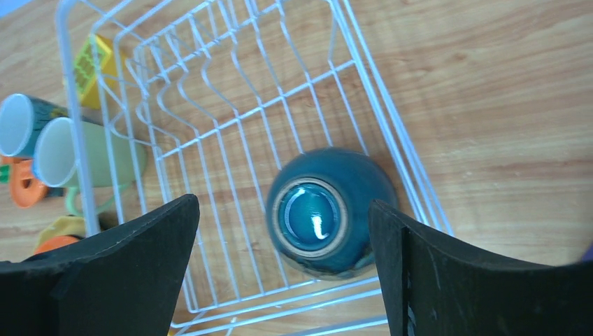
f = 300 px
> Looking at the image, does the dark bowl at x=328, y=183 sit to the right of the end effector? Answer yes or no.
yes
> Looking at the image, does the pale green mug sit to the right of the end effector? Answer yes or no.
no
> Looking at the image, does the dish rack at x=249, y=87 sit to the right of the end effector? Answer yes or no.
no
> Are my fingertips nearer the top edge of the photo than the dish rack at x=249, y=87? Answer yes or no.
no
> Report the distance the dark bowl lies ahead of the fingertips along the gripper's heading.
53 mm
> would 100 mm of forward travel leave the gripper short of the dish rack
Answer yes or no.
yes
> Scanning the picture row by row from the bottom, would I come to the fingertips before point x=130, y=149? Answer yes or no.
yes
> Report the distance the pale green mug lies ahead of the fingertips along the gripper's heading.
160 mm
